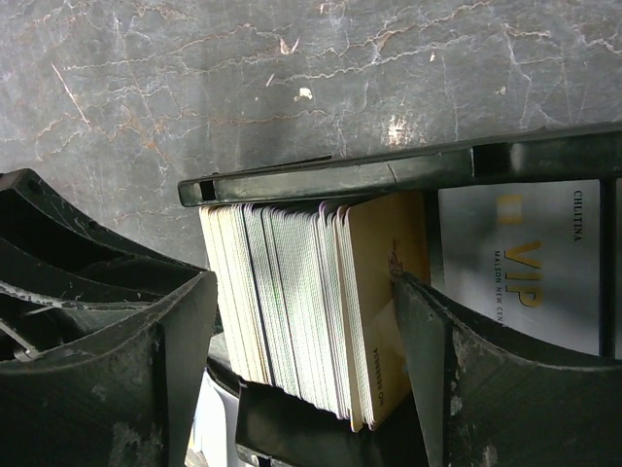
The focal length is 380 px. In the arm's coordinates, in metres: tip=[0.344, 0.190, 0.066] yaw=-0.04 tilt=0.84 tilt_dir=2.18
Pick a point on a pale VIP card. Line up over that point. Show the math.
Pale VIP card: at (525, 263)
Where the gripper would land: (303, 279)
Offset right in the picture: about 0.073 m
Offset up in the picture: about 0.007 m
Picture right, in the arm's axes = (cos(yaw), sin(yaw)) = (cos(-0.04), sin(-0.04)) = (0.999, -0.040)
Picture up, in the arm's axes = (-sin(yaw), cos(yaw)) = (0.040, 0.999)
Move = offset right * picture right + offset up * picture up = 0.073 * (0.999, -0.040) + 0.007 * (0.040, 0.999) = (0.073, 0.004) m
Target = tip + move = (0.344, 0.190) + (0.073, 0.004) = (0.417, 0.194) m
Distance to move = sqrt(0.073^2 + 0.004^2) = 0.073 m
Lined up to begin with (within 0.02 m)? 0.073 >= 0.02, so no
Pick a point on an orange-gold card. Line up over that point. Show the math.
Orange-gold card: at (384, 253)
Where the gripper would land: (303, 279)
Offset right in the picture: about 0.028 m
Offset up in the picture: about 0.011 m
Picture right, in the arm's axes = (cos(yaw), sin(yaw)) = (cos(-0.04), sin(-0.04)) = (0.999, -0.040)
Picture up, in the arm's axes = (-sin(yaw), cos(yaw)) = (0.040, 0.999)
Move = offset right * picture right + offset up * picture up = 0.028 * (0.999, -0.040) + 0.011 * (0.040, 0.999) = (0.028, 0.010) m
Target = tip + move = (0.344, 0.190) + (0.028, 0.010) = (0.372, 0.200) m
Distance to move = sqrt(0.028^2 + 0.010^2) = 0.030 m
Lined up to begin with (within 0.02 m)? 0.030 >= 0.02, so no
